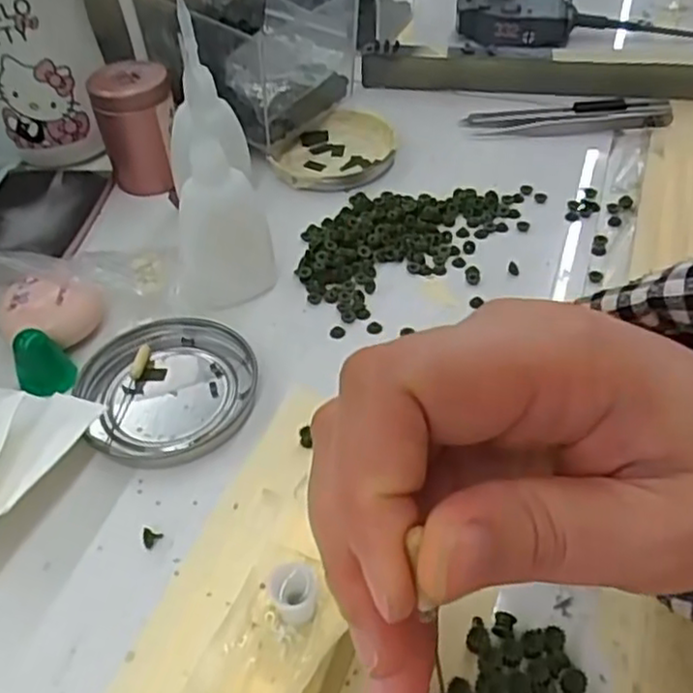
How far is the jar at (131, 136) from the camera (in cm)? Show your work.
Edge pixels: (123, 61), (150, 196)
Physical size ≈ 8.1 cm
Size in the image = √((150 - 123)² + (196 - 61)²) = 138 px
Focal length ≈ 710 px
Depth = focal length · physical size / size in the image = 710 · 8.1 / 138 = 41.7 cm
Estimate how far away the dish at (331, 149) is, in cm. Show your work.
Edge pixels: (268, 157), (395, 157)
Physical size ≈ 7.9 cm
Size in the image = 395 - 268 = 127 px
Depth = focal length · physical size / size in the image = 710 · 7.9 / 127 = 44.2 cm
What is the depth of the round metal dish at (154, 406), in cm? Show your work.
Edge pixels: (72, 391), (256, 391)
Physical size ≈ 8.2 cm
Size in the image = 256 - 72 = 184 px
Depth = focal length · physical size / size in the image = 710 · 8.2 / 184 = 31.6 cm
